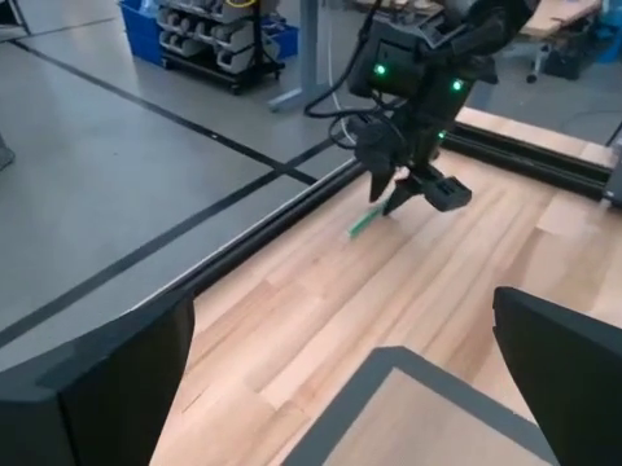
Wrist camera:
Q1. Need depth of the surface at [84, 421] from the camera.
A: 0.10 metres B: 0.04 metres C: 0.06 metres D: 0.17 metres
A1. C

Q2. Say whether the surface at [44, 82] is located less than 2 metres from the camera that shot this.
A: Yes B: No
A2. B

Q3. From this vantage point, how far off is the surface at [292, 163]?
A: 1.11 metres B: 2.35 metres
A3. B

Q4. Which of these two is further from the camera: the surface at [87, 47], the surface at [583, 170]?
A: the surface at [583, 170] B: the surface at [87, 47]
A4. B

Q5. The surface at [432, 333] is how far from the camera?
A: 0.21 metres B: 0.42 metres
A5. B

